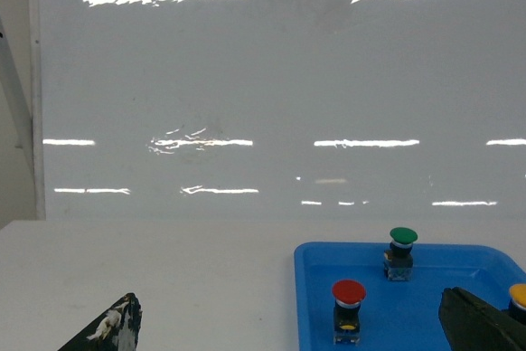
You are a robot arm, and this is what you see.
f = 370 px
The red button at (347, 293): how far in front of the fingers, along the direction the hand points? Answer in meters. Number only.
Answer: 0.238
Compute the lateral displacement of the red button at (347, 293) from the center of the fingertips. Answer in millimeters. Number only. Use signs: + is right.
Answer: 90
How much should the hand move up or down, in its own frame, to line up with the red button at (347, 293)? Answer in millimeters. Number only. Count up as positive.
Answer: -207
